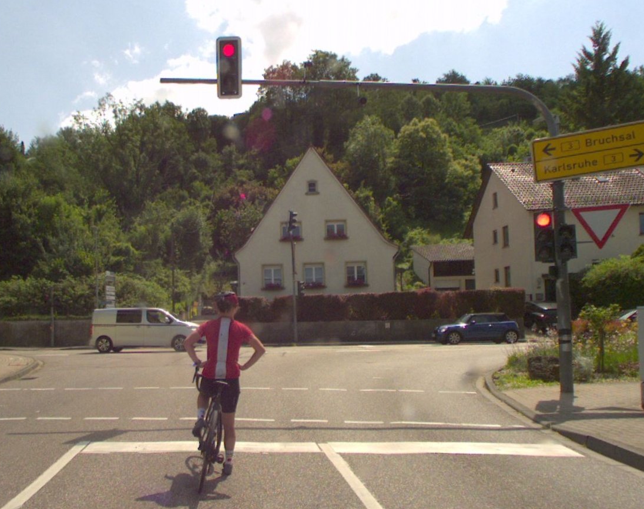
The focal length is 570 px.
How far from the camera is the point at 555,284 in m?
37.9

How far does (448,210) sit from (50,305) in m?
59.2

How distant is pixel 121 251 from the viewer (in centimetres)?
4424

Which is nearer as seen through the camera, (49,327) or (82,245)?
(49,327)

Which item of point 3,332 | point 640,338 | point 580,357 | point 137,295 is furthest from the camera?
point 137,295

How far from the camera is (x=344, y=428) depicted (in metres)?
7.27

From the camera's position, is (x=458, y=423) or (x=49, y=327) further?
(x=49, y=327)

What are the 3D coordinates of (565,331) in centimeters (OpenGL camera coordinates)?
(644, -216, -1722)

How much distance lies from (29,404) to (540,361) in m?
9.99

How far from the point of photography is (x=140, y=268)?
52.2 meters

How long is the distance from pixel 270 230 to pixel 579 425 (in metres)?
29.4

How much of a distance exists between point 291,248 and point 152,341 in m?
15.1

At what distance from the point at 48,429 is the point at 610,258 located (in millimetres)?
37043

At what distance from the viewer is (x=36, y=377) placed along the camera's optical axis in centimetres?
1315

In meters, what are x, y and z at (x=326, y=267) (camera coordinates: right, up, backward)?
(-0.05, -0.84, -36.27)

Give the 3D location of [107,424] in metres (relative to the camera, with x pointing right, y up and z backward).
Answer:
(-2.90, -2.26, -7.13)

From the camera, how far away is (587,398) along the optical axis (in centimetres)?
986

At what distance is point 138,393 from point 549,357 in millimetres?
8248

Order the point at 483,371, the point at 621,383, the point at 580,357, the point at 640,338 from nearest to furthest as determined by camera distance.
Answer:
the point at 640,338, the point at 621,383, the point at 580,357, the point at 483,371

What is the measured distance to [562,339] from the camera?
14.6m

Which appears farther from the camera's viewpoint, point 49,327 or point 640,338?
point 49,327

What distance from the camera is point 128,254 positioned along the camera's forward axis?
144 ft

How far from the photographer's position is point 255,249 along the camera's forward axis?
3592 cm
